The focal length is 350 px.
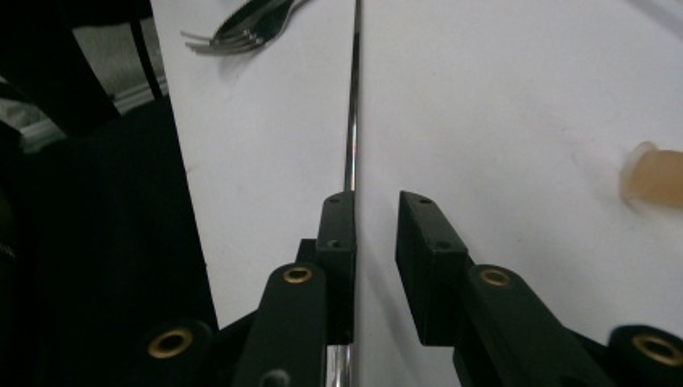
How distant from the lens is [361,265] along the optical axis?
0.13 meters

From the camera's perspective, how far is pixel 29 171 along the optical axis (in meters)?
0.25

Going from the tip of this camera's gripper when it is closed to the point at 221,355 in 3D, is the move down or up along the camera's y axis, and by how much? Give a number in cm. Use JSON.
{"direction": "down", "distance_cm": 2.0}

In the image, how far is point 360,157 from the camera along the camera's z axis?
156mm

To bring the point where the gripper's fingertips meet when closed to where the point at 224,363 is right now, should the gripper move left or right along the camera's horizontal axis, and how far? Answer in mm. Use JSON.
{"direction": "left", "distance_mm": 30}

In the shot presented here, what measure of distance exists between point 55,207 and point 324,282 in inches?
9.53

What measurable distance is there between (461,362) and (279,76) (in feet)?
0.54

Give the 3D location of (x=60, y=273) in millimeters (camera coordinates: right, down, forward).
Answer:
(-164, 46, 203)

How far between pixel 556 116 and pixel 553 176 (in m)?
0.03

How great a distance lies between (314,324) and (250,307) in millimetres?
84

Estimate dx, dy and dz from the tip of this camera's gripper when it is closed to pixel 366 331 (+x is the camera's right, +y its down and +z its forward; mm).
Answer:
(0, 40, 10)

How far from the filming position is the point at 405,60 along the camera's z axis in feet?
0.59

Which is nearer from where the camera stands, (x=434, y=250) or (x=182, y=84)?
(x=434, y=250)

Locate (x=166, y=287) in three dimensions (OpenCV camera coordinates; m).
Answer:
(-0.099, 0.053, 0.198)

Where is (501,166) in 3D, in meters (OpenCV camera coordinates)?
(0.066, -0.012, 0.143)

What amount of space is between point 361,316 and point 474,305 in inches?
2.59

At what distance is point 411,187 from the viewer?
14.5 centimetres

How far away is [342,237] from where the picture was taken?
82 millimetres

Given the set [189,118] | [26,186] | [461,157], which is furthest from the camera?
[26,186]

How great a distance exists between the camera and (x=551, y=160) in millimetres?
141

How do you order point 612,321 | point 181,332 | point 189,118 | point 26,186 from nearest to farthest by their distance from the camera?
point 181,332
point 612,321
point 189,118
point 26,186

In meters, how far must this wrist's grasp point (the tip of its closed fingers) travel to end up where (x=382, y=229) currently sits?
0.03

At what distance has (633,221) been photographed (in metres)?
0.12

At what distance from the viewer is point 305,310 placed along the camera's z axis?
2.37 inches

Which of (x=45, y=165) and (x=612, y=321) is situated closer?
(x=612, y=321)

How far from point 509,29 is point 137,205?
241 millimetres

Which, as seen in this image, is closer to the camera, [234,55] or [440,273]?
[440,273]
